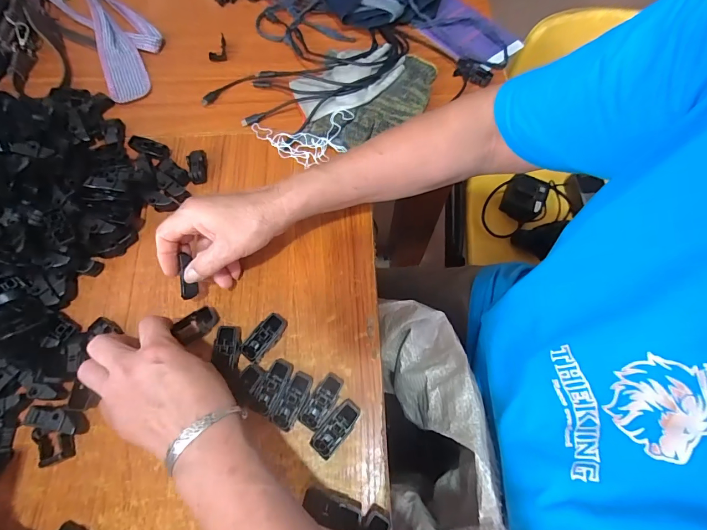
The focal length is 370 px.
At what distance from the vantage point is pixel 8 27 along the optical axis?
49.4cm

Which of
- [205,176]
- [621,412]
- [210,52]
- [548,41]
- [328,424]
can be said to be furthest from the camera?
[548,41]

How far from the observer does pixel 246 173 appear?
0.454m

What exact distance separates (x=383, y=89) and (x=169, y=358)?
40.2 cm

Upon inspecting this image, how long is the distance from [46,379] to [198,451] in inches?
7.40

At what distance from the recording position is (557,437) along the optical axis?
27.1 cm

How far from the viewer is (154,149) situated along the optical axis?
1.470 ft

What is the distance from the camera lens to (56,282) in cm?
38.4

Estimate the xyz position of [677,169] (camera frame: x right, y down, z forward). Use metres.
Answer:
(0.184, -0.055, 0.210)

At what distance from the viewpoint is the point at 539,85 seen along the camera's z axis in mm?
295

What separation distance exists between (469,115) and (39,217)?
443 millimetres

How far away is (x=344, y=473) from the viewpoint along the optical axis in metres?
0.334

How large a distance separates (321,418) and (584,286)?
24.1 centimetres

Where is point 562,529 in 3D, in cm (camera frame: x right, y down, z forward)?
(13.2, 16.7, 23.6)

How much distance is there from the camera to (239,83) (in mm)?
507

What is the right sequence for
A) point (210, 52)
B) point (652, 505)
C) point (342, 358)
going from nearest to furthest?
point (652, 505), point (342, 358), point (210, 52)

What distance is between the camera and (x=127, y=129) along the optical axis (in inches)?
18.74

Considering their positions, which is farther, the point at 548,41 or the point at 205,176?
the point at 548,41

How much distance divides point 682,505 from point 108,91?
703 mm

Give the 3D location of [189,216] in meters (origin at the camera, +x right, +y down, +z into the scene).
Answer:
(-0.148, -0.044, 0.329)

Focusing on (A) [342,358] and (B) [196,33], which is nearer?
(A) [342,358]

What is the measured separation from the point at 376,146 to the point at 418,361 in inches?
10.35
